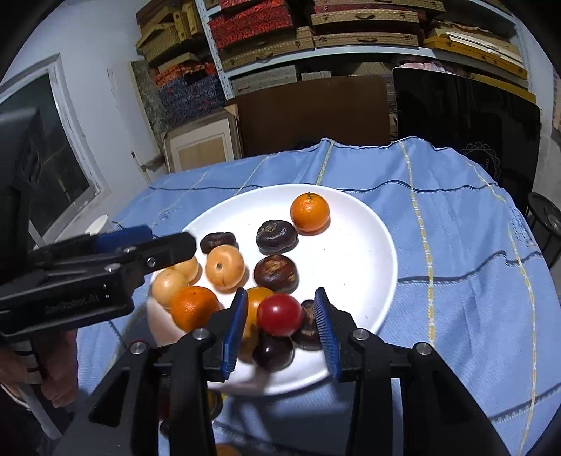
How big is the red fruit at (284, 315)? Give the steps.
True span ≈ 3.0 cm
Opposite edges: (256, 315), (303, 315)
Apparent span = 303 - 256 = 47 px
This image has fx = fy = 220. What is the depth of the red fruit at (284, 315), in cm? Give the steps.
Depth = focal length · true span / apparent span = 220 · 3.0 / 47 = 14.0 cm
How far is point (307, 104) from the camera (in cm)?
95.4
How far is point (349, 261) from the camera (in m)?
0.207
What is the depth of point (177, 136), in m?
1.226
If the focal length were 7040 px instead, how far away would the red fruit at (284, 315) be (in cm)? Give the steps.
Depth = focal length · true span / apparent span = 7040 · 3.0 / 47 = 449.4 cm
